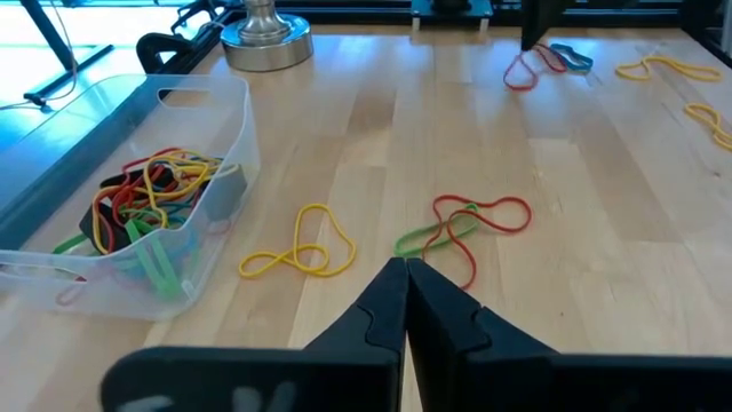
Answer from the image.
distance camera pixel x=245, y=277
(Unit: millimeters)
Roughly 265 millimeters
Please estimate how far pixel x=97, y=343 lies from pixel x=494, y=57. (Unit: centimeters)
Roughly 52.5 centimeters
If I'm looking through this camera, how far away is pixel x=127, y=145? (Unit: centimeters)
Roughly 38.0 centimeters
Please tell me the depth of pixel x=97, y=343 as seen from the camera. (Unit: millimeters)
Roughly 233 millimeters
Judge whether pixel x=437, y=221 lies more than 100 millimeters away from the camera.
Yes
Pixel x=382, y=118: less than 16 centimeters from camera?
No
